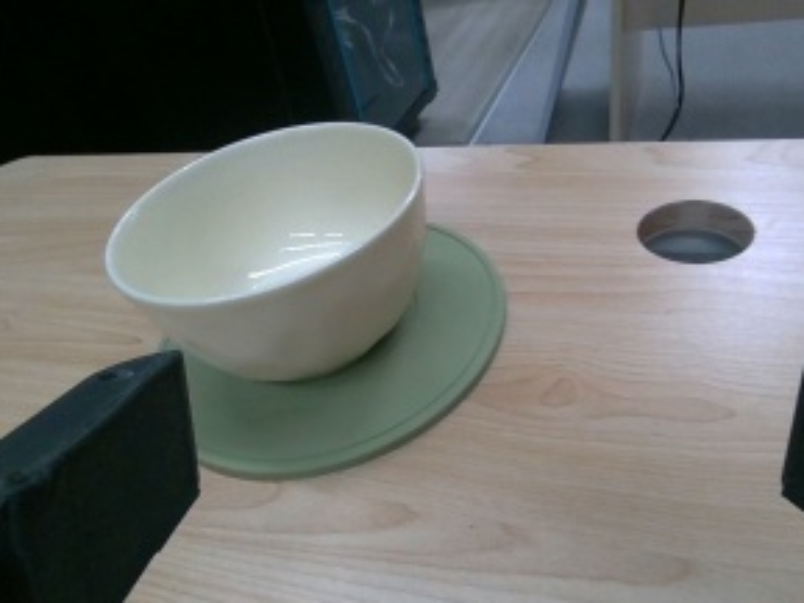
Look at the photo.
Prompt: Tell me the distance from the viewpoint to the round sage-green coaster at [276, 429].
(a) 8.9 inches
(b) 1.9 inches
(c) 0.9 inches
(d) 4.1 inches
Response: (a)

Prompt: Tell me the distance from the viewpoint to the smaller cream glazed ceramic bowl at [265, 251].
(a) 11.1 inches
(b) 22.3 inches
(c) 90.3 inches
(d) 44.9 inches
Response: (a)

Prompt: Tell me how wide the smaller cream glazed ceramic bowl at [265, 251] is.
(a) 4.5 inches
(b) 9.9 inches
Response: (a)

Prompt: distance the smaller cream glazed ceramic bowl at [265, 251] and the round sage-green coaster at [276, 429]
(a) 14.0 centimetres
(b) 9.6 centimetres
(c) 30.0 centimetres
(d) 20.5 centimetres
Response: (b)

